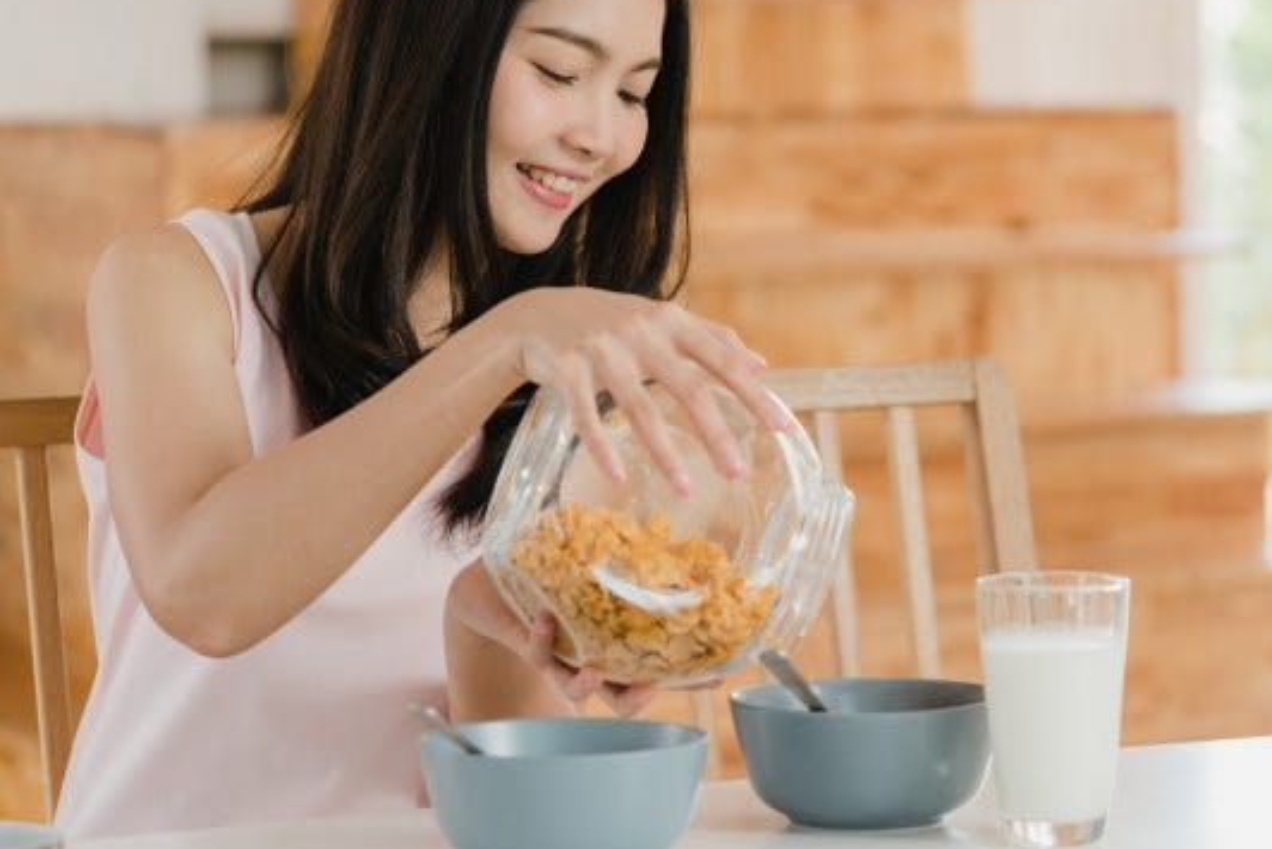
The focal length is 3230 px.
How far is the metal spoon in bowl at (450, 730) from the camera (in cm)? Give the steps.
Edges: (415, 703), (475, 755)
True size ≈ 3.9 cm
Apparent size = sqrt((475 - 415)^2 + (755 - 703)^2) = 79 px
Distance = focal length * true size / apparent size = 3230 * 3.9 / 79 = 159.5 cm
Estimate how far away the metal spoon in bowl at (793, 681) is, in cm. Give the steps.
Edges: (764, 650), (823, 713)
True size ≈ 4.4 cm
Apparent size = sqrt((823 - 764)^2 + (713 - 650)^2) = 86 px
Distance = focal length * true size / apparent size = 3230 * 4.4 / 86 = 165.3 cm
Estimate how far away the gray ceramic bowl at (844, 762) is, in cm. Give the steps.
Edges: (739, 749), (990, 749)
True size ≈ 12.4 cm
Apparent size = 990 - 739 = 251 px
Distance = focal length * true size / apparent size = 3230 * 12.4 / 251 = 159.6 cm
